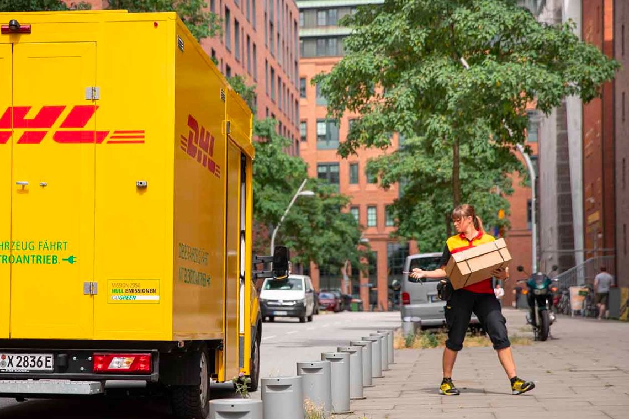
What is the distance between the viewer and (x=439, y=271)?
9.78 metres

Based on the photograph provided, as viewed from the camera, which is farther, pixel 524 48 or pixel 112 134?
pixel 524 48

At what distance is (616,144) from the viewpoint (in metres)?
45.2

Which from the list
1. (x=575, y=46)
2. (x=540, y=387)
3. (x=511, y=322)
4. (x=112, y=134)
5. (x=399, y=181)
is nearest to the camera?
(x=112, y=134)

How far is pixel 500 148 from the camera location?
72.3ft

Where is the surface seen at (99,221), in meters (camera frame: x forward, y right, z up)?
(7.14, -1.42, -0.08)

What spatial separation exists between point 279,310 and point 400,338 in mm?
18746

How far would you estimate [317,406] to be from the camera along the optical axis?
26.4 feet

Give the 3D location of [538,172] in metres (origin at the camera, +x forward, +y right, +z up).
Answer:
(74.82, 15.41, 2.55)

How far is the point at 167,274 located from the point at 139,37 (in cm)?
161

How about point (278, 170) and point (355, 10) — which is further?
point (278, 170)

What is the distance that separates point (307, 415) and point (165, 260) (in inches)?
62.4

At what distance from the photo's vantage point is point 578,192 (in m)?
55.2

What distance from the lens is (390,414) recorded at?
29.2ft

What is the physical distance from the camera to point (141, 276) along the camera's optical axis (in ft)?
23.2

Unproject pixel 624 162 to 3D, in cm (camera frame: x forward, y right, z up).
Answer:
(4316, 1233, 187)

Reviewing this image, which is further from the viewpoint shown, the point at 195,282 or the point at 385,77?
the point at 385,77

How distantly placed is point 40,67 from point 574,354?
11321 mm

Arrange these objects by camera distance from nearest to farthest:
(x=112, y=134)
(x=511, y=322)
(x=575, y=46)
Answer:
1. (x=112, y=134)
2. (x=575, y=46)
3. (x=511, y=322)

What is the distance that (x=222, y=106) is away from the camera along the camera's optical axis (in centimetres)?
898

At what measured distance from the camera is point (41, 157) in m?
7.23

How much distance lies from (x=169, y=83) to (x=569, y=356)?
10369 millimetres

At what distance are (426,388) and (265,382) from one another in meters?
4.55
